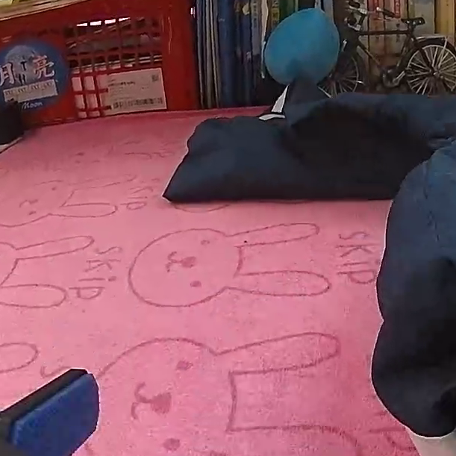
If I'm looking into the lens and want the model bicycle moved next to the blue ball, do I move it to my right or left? right
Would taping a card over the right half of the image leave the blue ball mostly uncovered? no
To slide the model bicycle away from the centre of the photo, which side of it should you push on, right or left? left
